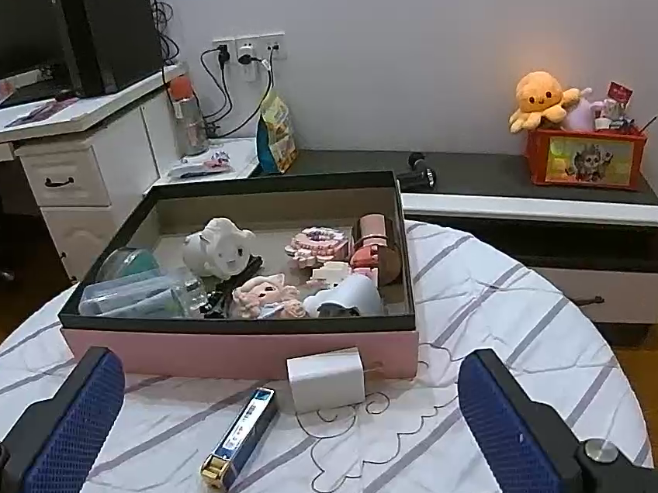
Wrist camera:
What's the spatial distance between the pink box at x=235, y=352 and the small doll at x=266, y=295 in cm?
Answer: 5.5
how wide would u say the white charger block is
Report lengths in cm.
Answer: 5.0
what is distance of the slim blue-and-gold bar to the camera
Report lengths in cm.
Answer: 29.2
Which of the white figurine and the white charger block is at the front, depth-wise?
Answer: white charger block
